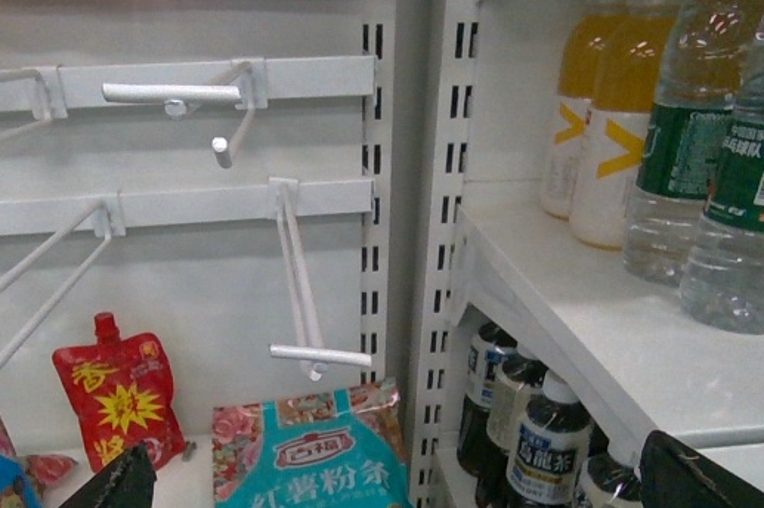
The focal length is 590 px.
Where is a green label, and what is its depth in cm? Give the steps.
Location: (683, 142)
Edge pixels: (673, 197), (692, 110)
Size in the image = sqrt((692 - 673)^2 + (197 - 110)^2) = 89 px
Real size: about 5.3 cm
Distance from the camera = focal length * real size / size in the image = 590 * 5.3 / 89 = 35.1 cm
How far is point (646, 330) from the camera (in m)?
0.35
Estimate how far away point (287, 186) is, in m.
0.50
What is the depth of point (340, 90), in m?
0.47
